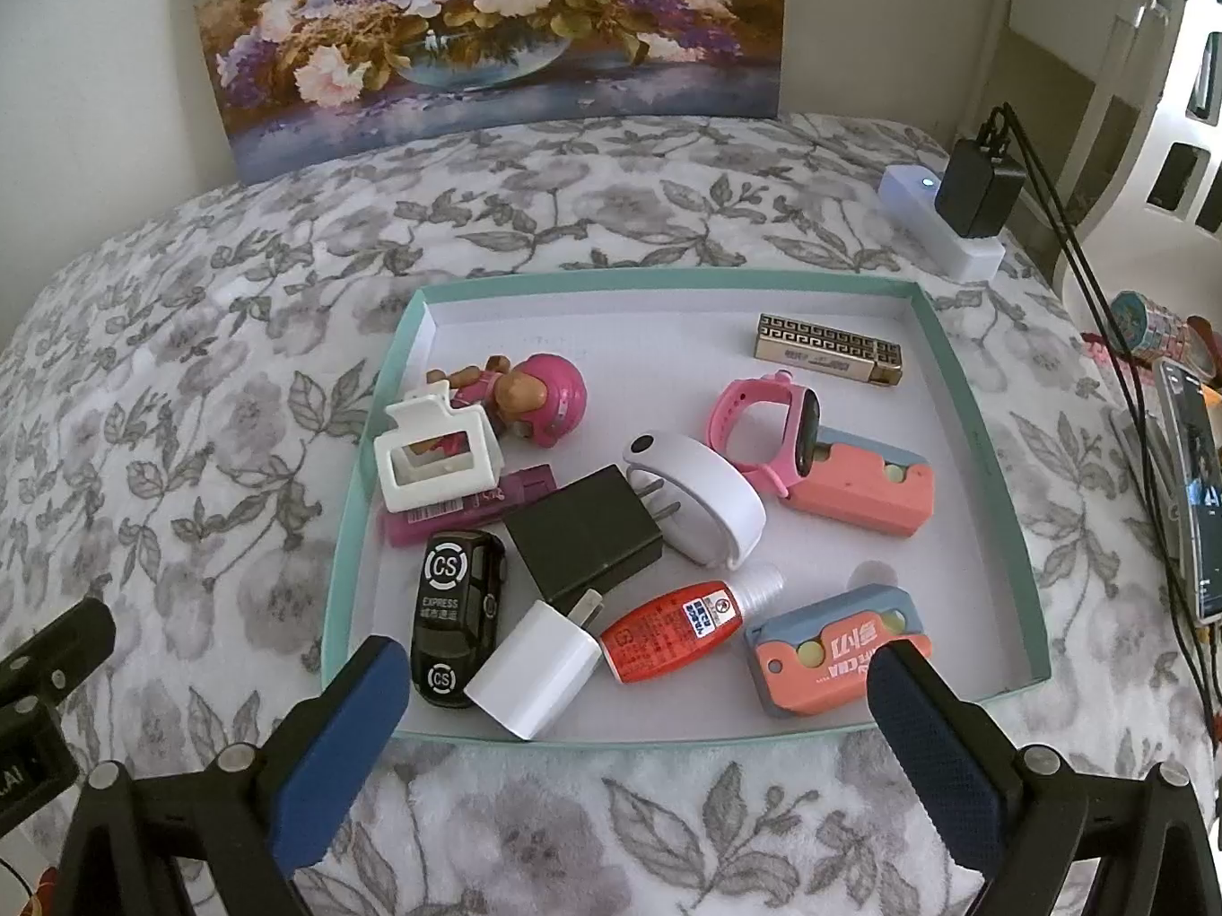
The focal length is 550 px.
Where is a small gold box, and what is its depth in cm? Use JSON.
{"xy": [826, 350], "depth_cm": 27.2}
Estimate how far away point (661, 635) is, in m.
0.197
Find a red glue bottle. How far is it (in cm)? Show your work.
Position in the image: (683, 628)
Edges: (679, 589), (710, 650)
Span in pixels = √((710 - 679)² + (650 - 589)²) = 68 px
Real span ≈ 2.6 cm
Depth = focal length × real span / span in pixels = 550 × 2.6 / 68 = 21.0 cm
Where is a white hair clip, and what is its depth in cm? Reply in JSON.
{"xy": [436, 453], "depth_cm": 23.8}
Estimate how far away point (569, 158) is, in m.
0.400
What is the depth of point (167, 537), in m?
0.242
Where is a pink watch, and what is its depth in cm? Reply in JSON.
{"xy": [768, 426], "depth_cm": 26.6}
